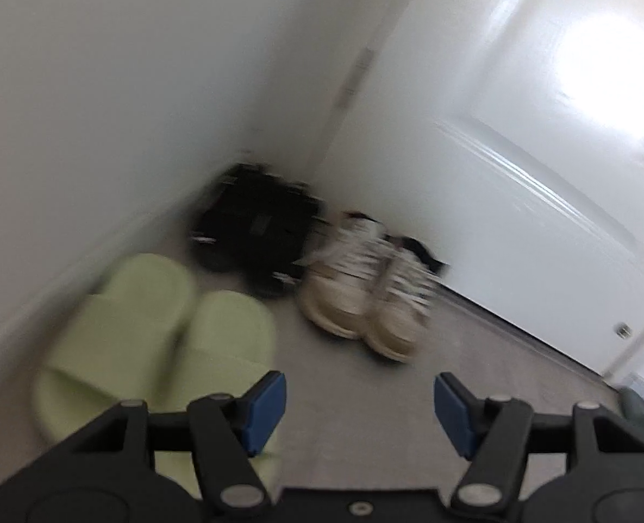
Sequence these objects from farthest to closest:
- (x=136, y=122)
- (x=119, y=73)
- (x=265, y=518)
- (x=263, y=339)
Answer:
(x=263, y=339)
(x=136, y=122)
(x=119, y=73)
(x=265, y=518)

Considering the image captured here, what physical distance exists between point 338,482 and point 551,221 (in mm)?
560

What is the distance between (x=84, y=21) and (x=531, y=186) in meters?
0.663

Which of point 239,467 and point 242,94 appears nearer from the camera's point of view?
point 239,467

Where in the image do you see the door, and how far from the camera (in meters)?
[573, 120], 0.541 meters

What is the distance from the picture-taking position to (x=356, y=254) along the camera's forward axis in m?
0.568

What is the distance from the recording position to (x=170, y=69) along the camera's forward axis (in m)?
0.364

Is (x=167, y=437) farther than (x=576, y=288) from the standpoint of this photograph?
No

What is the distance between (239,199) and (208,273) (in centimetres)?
12.4

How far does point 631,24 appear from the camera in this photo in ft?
1.395

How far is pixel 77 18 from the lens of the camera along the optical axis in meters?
0.208

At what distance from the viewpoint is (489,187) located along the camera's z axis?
0.635 metres

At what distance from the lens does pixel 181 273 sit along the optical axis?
17.63 inches

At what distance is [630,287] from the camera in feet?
2.065

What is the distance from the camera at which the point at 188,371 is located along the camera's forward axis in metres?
0.320

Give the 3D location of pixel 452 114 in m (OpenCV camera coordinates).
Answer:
(0.206, -0.241, 0.597)

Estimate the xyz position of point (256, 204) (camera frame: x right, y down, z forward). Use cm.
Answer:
(-9.5, -8.2, 57.6)

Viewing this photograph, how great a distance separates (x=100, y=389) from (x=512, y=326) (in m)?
0.737
